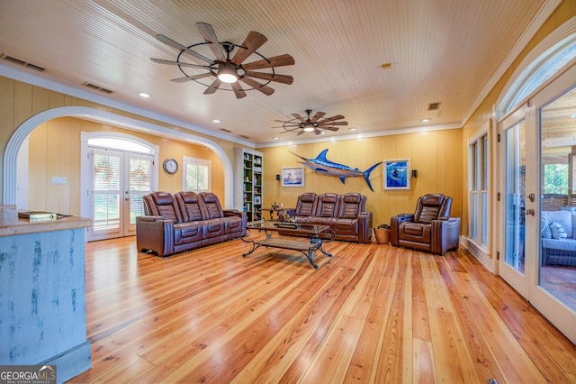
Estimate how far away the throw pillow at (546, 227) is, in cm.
219.9
